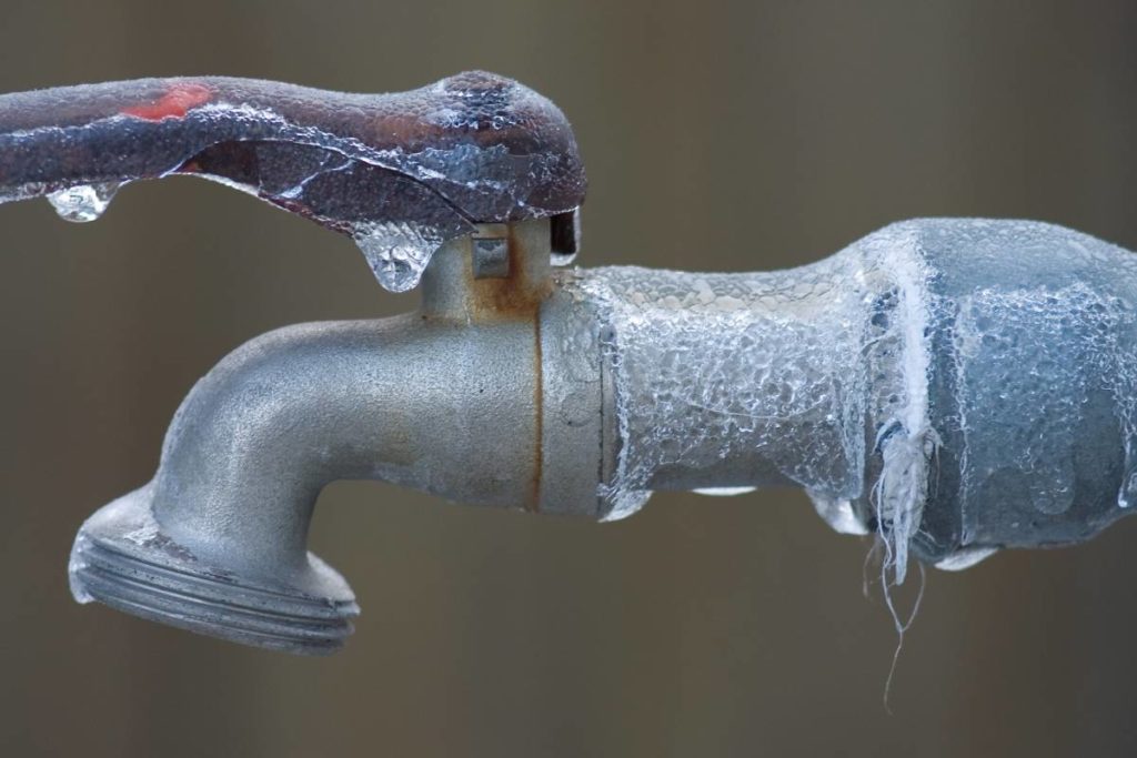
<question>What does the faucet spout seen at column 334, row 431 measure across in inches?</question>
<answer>That'd be about 1.1 in.</answer>
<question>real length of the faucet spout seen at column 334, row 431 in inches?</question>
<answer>Best guess, 2.2 in.</answer>
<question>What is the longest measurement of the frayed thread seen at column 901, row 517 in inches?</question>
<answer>I'd put the frayed thread seen at column 901, row 517 at 1.1 in.</answer>
